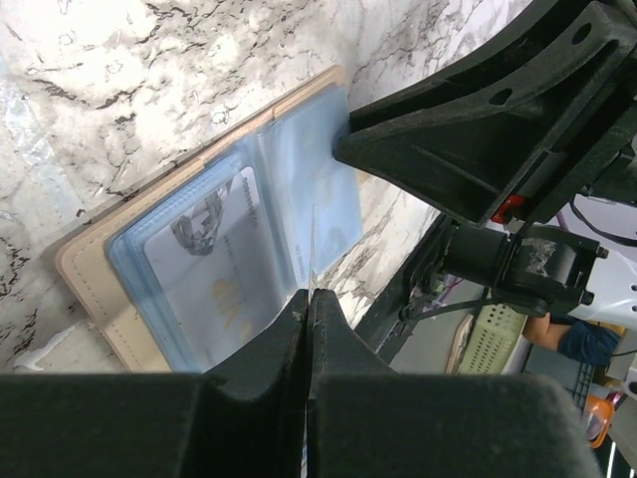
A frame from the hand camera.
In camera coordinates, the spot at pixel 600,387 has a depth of 238.7 centimetres.
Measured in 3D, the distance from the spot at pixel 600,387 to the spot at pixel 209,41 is 293.5 centimetres.
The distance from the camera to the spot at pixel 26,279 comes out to 12.2 centimetres.
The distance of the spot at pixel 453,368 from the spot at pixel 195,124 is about 77.6 centimetres.
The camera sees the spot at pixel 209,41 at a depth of 14.8 centimetres.
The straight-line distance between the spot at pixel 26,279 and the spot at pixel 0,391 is 10.6 centimetres.
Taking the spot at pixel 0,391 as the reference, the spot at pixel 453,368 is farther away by 77.6 centimetres.
